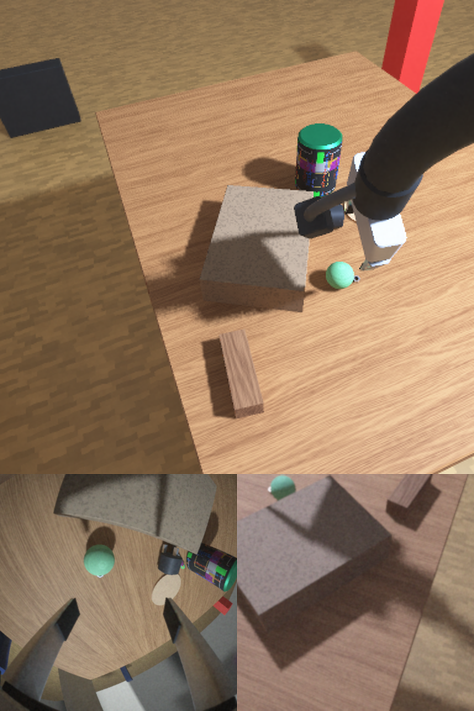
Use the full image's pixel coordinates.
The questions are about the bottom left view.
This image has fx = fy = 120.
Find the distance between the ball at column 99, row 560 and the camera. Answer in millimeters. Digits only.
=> 125
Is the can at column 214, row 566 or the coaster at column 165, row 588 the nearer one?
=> can
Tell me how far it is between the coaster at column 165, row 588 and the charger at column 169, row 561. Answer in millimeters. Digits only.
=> 87
